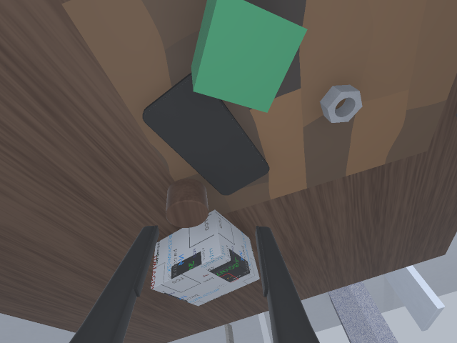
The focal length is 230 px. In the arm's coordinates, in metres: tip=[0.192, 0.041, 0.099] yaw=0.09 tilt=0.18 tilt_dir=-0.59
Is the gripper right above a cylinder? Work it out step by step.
Cylinder: pixel (186, 203)
Going straight down, the gripper lands at: (197, 128)
Error right in the picture ≈ -0.020 m
Error up in the picture ≈ -0.074 m
Picture right, in the arm's axes = (cos(yaw), sin(yaw)) = (cos(0.09), sin(0.09)) = (0.996, 0.090)
Picture up, in the arm's axes = (-sin(yaw), cos(yaw)) = (-0.090, 0.996)
Move = error right × picture right + error up × picture up = -0.020 × (0.996, 0.090) + (-0.074) × (-0.090, 0.996) = (-0.013, -0.076) m
Goal = tip + move = (0.192, 0.041) + (-0.013, -0.076) = (0.179, -0.035) m
Distance to move = √((-0.013)² + (-0.076)²) = 0.077 m
Lined up (within 0.02 m)? 0.077 ≥ 0.02, so no
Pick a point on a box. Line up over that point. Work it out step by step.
Box: pixel (203, 261)
Going straight down, the gripper lands at: (197, 128)
Error right in the picture ≈ -0.007 m (measured parallel to the ground, though from here the point appears right of the landing spot)
Error up in the picture ≈ -0.146 m
Picture right, in the arm's axes = (cos(yaw), sin(yaw)) = (cos(0.09), sin(0.09)) = (0.996, 0.090)
Picture up, in the arm's axes = (-sin(yaw), cos(yaw)) = (-0.090, 0.996)
Move = error right × picture right + error up × picture up = -0.007 × (0.996, 0.090) + (-0.146) × (-0.090, 0.996) = (0.006, -0.146) m
Goal = tip + move = (0.192, 0.041) + (0.006, -0.146) = (0.198, -0.105) m
Distance to move = √(0.006² + (-0.146)²) = 0.146 m
Lined up before the move (within 0.02 m)? 0.146 ≥ 0.02, so no
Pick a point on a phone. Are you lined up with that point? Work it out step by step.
Phone: pixel (206, 137)
Going straight down, the gripper lands at: (197, 128)
Error right in the picture ≈ 0.007 m
Error up in the picture ≈ -0.011 m
Picture right, in the arm's axes = (cos(yaw), sin(yaw)) = (cos(0.09), sin(0.09)) = (0.996, 0.090)
Picture up, in the arm's axes = (-sin(yaw), cos(yaw)) = (-0.090, 0.996)
Move = error right × picture right + error up × picture up = 0.007 × (0.996, 0.090) + (-0.011) × (-0.090, 0.996) = (0.008, -0.010) m
Goal = tip + move = (0.192, 0.041) + (0.008, -0.010) = (0.200, 0.031) m
Distance to move = √(0.008² + (-0.010)²) = 0.013 m
Lined up (within 0.02 m)? 0.013 < 0.02, so yes
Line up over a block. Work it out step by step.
Block: pixel (243, 53)
Going straight down, the gripper lands at: (197, 128)
Error right in the picture ≈ 0.031 m
Error up in the picture ≈ 0.079 m
Picture right, in the arm's axes = (cos(yaw), sin(yaw)) = (cos(0.09), sin(0.09)) = (0.996, 0.090)
Picture up, in the arm's axes = (-sin(yaw), cos(yaw)) = (-0.090, 0.996)
Move = error right × picture right + error up × picture up = 0.031 × (0.996, 0.090) + 0.079 × (-0.090, 0.996) = (0.024, 0.081) m
Goal = tip + move = (0.192, 0.041) + (0.024, 0.081) = (0.216, 0.122) m
Distance to move = √(0.024² + 0.081²) = 0.084 m
Lined up before the move (within 0.02 m)? 0.084 ≥ 0.02, so no
